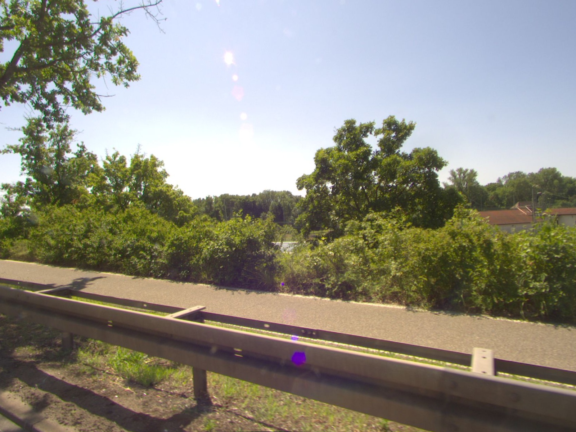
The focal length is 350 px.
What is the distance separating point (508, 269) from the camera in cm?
523

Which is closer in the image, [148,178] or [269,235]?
[269,235]

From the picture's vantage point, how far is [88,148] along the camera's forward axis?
76.9 feet

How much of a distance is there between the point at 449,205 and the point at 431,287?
6.58 meters

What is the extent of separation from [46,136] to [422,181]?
17740 millimetres

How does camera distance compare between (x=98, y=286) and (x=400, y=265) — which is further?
(x=98, y=286)

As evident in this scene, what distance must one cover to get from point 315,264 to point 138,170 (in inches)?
429

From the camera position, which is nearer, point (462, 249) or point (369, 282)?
point (462, 249)

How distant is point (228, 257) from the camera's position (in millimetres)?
7107

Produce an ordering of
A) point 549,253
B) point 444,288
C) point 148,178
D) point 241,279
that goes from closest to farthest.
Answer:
point 549,253 → point 444,288 → point 241,279 → point 148,178

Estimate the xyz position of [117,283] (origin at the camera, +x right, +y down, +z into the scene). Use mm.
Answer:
(-3770, 1429, 7557)

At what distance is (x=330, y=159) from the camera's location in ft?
38.6

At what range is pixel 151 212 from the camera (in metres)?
12.2

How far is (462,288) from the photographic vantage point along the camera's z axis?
5.42 metres

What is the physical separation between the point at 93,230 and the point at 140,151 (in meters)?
4.90

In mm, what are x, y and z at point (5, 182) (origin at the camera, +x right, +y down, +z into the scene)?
(-13810, -1571, 16517)

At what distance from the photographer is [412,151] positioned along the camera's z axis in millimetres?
12100

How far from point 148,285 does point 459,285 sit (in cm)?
583

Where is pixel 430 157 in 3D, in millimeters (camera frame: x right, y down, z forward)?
(4311, -1695, 11103)

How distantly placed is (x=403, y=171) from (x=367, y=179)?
133cm

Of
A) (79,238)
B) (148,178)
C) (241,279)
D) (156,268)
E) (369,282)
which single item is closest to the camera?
(369,282)

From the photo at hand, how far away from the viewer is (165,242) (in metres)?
9.40

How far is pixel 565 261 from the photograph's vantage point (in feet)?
15.5
